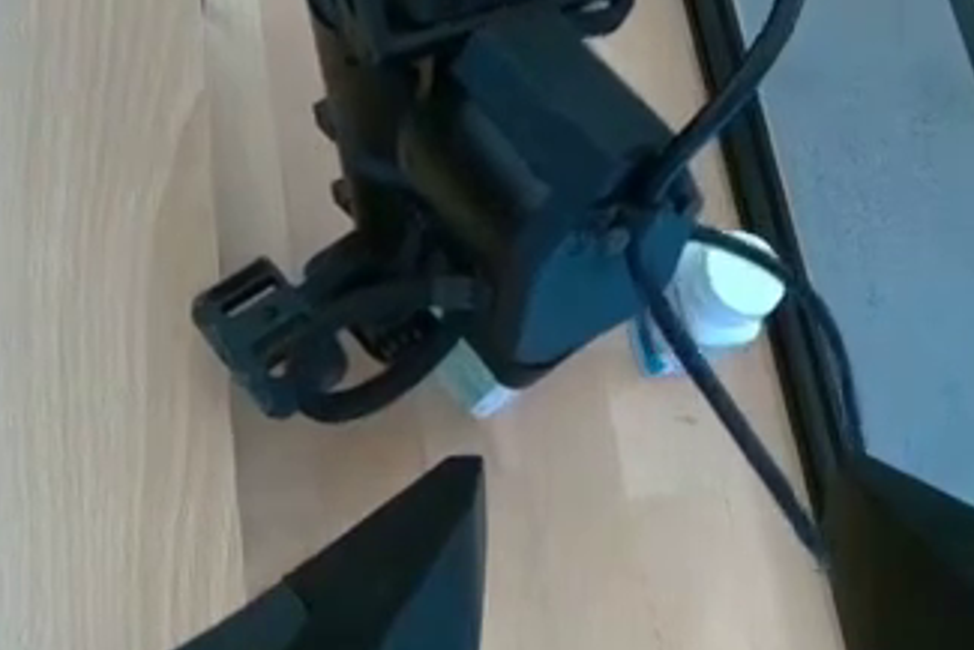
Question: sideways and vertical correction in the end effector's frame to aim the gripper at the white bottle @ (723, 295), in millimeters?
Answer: right by 62, down by 76

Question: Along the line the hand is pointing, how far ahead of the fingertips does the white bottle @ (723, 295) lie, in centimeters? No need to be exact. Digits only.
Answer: 30

